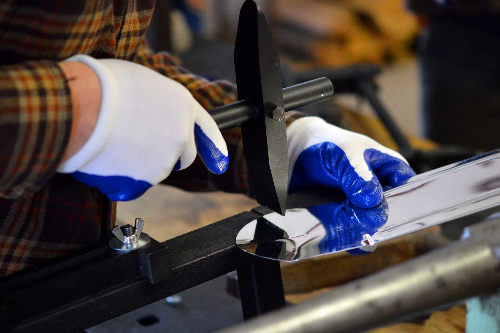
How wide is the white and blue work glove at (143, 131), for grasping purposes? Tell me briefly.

About 0.106 m, judging by the image.

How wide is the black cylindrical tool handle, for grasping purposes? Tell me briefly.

About 0.021 m, judging by the image.

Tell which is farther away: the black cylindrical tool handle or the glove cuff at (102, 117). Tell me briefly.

The black cylindrical tool handle, by depth.

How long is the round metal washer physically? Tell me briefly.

Roughly 0.037 m at its longest.

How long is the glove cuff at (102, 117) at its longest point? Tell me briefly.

I'd say 0.085 m.

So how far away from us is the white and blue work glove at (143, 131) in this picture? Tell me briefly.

The camera is 0.617 m from the white and blue work glove at (143, 131).

